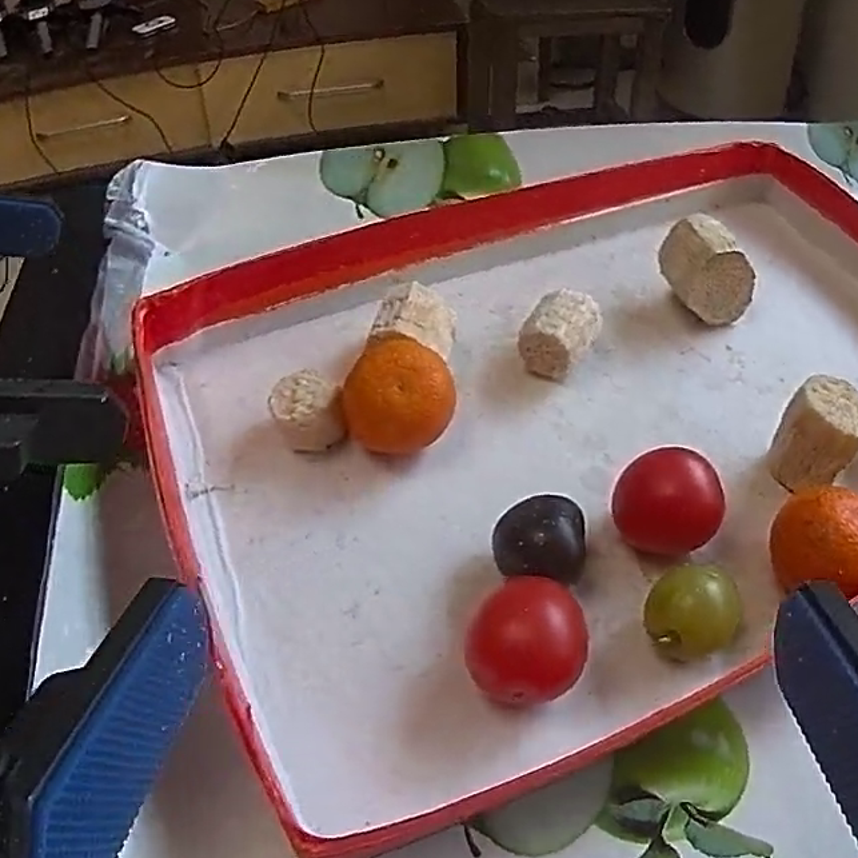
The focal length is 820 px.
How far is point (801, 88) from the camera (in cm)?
214.0
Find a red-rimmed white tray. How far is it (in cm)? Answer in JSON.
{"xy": [342, 569], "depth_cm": 23.4}
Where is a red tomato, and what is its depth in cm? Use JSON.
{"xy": [527, 642], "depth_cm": 19.1}
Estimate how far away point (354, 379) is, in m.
0.25
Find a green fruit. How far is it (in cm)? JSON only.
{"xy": [690, 611], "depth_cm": 20.5}
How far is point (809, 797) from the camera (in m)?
0.18
